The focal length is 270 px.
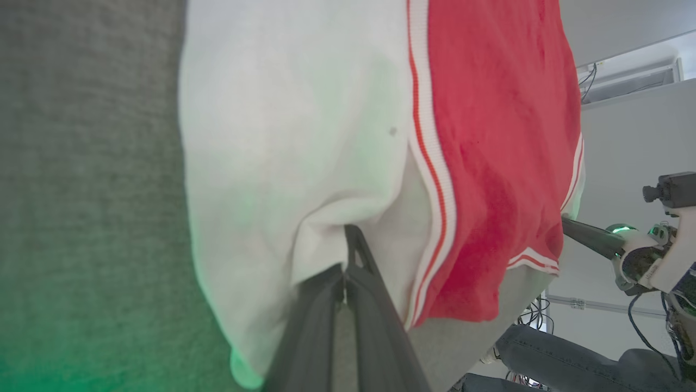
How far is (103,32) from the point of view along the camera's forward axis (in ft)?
0.152

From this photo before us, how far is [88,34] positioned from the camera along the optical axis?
46 millimetres
